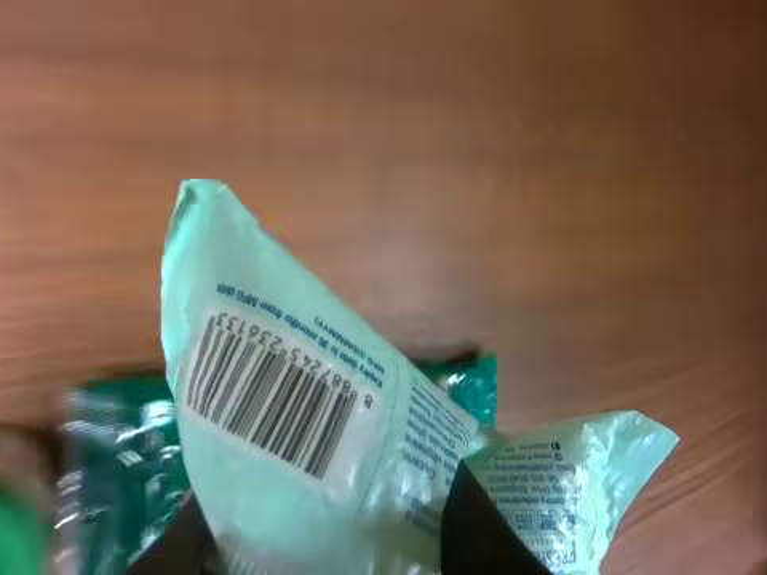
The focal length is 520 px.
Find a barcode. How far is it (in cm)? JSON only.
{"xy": [264, 390], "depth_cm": 7.0}
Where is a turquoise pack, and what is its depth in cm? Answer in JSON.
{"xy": [328, 440], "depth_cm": 7.1}
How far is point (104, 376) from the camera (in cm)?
28.2
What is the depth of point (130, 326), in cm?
28.7
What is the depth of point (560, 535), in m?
0.091
